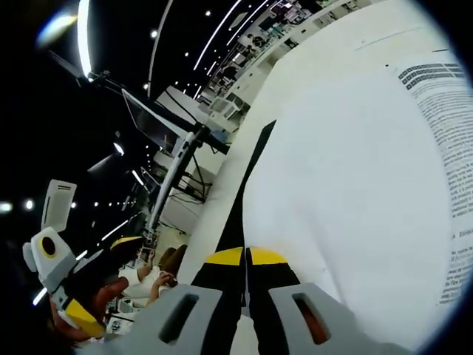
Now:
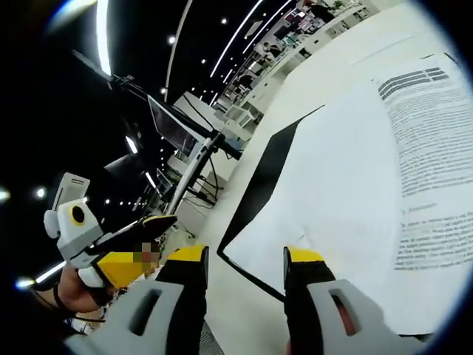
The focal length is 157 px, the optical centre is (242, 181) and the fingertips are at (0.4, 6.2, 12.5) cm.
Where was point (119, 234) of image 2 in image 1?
[92, 261]
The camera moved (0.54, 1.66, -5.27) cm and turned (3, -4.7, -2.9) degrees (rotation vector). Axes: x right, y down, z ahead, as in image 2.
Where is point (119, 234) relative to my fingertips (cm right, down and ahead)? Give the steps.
Same point in image 1: (92, 261)
Lens distortion: too large to triangulate
Depth ≈ 15.2 cm
Right of the camera ≈ -16.4 cm
Down from the camera ≈ 7.2 cm
From the fingertips = (right, down, depth) − fingertips = (-16.4, 7.2, 15.2) − (0.4, 6.2, 12.5) = (-16.8, 1.0, 2.7) cm
Would the fingertips close on that exact spot? no
